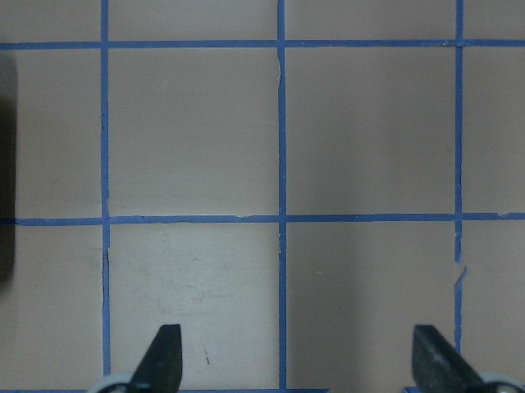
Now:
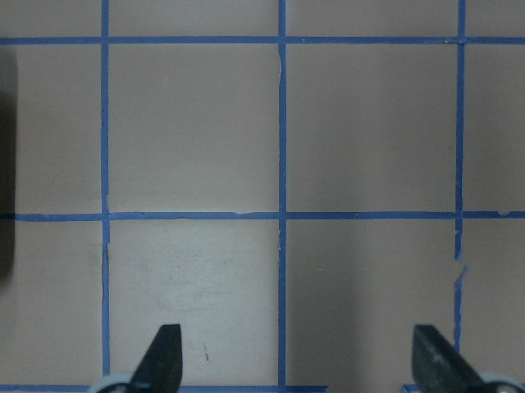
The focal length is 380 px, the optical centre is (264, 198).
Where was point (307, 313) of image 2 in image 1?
[307, 316]
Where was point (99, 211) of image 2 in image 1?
[99, 215]
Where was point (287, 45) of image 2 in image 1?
[286, 49]
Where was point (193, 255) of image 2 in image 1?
[193, 258]
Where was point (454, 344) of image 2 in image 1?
[454, 345]
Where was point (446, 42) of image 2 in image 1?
[444, 44]
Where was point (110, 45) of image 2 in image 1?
[110, 50]
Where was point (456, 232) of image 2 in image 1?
[456, 233]
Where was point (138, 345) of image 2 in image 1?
[139, 350]
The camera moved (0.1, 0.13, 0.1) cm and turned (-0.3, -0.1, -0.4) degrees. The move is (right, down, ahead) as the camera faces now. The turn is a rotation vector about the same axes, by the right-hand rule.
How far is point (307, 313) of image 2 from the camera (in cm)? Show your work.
Match in image 1: (307, 316)
Lens distortion: small
Corrected for the turn = (307, 316) rotated by (0.3, 0.1, 0.4) degrees = (307, 314)
Parallax in y = 314 − 313 = 1 px, too small to triangulate
Depth ≈ 52.2 cm
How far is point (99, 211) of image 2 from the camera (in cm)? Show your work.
Match in image 1: (99, 215)
Lens distortion: small
Corrected for the turn = (99, 215) rotated by (0.3, 0.1, 0.4) degrees = (100, 212)
Parallax in x = 100 − 99 = 1 px, too small to triangulate
Depth ≈ 51.8 cm
